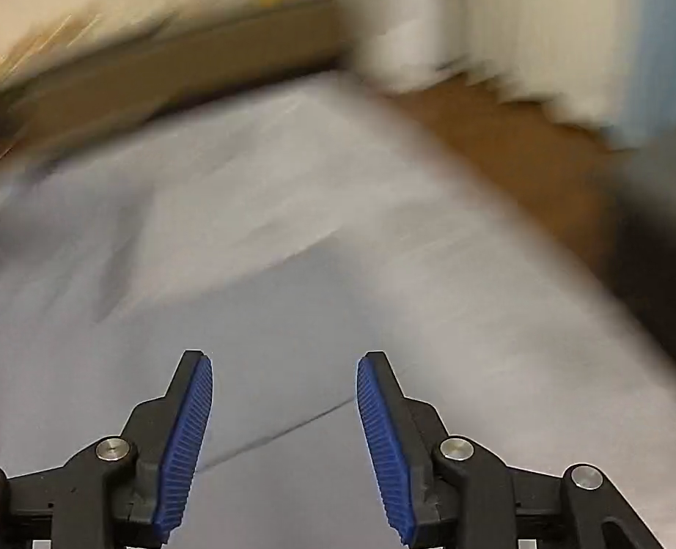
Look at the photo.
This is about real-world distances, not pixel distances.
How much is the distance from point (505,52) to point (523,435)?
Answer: ~1577 millimeters
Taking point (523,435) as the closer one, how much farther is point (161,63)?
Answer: Depth difference is 947 millimeters.
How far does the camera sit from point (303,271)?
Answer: Point (303,271) sits about 342 millimeters away.
